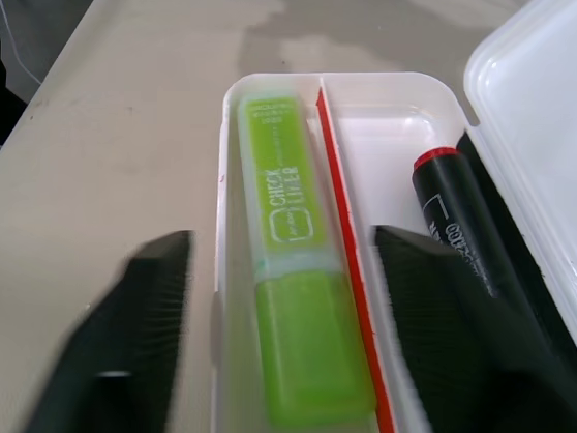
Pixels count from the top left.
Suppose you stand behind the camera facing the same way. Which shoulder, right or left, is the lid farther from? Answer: Left.
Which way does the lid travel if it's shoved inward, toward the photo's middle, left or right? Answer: Left.
